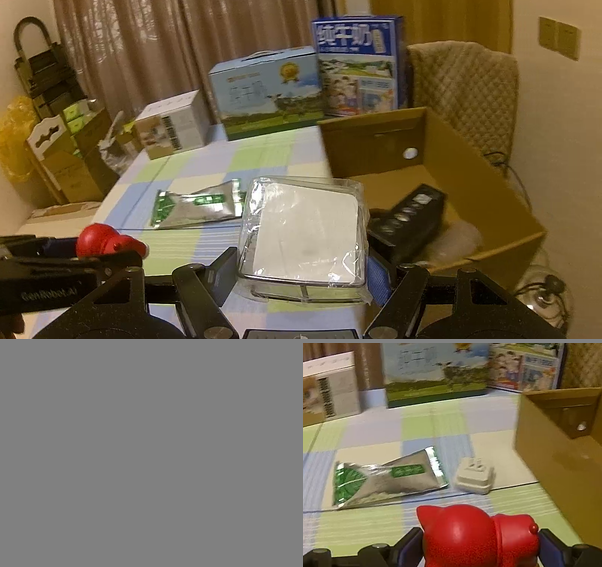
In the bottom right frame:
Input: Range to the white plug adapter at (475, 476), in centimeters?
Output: About 45.8 centimeters.
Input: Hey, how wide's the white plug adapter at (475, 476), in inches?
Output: About 2.7 inches.
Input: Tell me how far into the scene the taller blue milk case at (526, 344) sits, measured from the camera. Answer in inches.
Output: About 26.7 inches.
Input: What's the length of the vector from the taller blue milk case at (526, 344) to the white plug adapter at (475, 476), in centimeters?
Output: About 42.8 centimeters.
